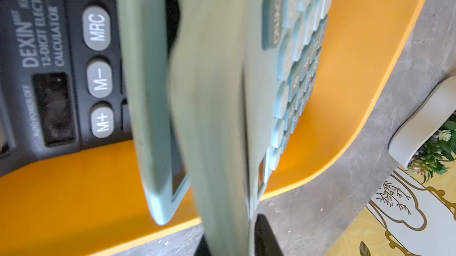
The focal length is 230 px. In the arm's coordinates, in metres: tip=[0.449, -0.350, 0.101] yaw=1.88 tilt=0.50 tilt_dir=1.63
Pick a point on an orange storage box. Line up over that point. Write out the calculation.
Orange storage box: at (393, 7)
Going straight down, the gripper lands at: (187, 131)
Error right in the picture ~ 0.125 m
Error up in the picture ~ 0.062 m
Picture right, in the arm's axes = (cos(yaw), sin(yaw)) = (cos(1.88), sin(1.88)) = (-0.304, 0.953)
Picture up, in the arm's axes = (-sin(yaw), cos(yaw)) = (-0.953, -0.304)
Move = error right * picture right + error up * picture up = 0.125 * (-0.304, 0.953) + 0.062 * (-0.953, -0.304) = (-0.097, 0.100) m
Target = tip + move = (0.449, -0.350) + (-0.097, 0.100) = (0.352, -0.250) m
Length of the move = sqrt((-0.097)**2 + 0.100**2) = 0.139 m
Lined up to begin with (within 0.02 m)? 0.139 >= 0.02, so no
